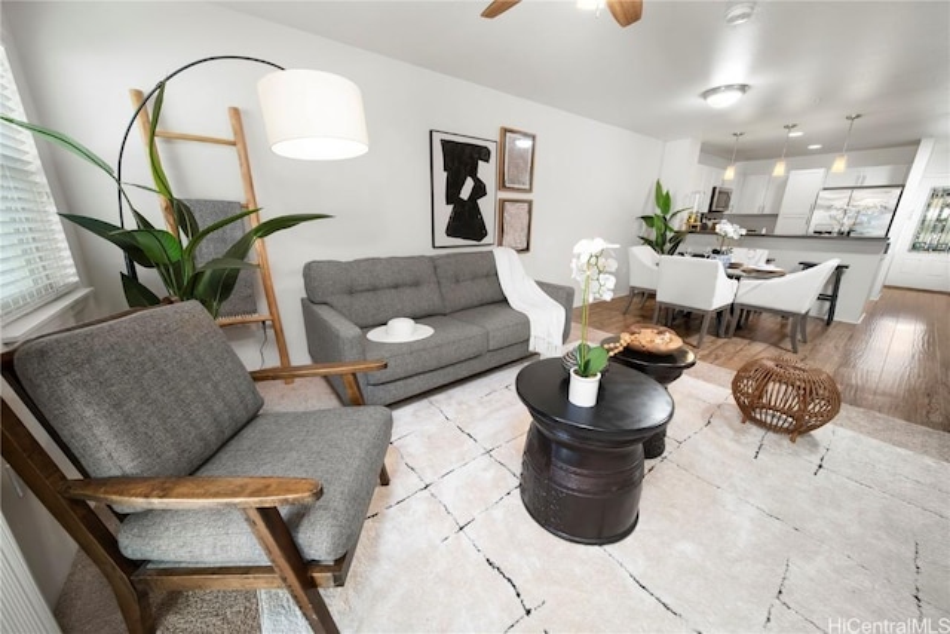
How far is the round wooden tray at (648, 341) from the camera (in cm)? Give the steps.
Edge pixels: (620, 335), (684, 345)
Real size ≈ 31.5 cm
Apparent size = sqrt((684 - 620)^2 + (345 - 335)^2) = 65 px
Focal length ≈ 330 px
Distance from the camera = focal length * real size / apparent size = 330 * 31.5 / 65 = 159.9 cm
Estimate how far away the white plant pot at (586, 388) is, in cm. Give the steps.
Edge pixels: (575, 369), (575, 406)
Real size ≈ 13.1 cm
Apparent size = 406 - 369 = 37 px
Distance from the camera = focal length * real size / apparent size = 330 * 13.1 / 37 = 116.8 cm
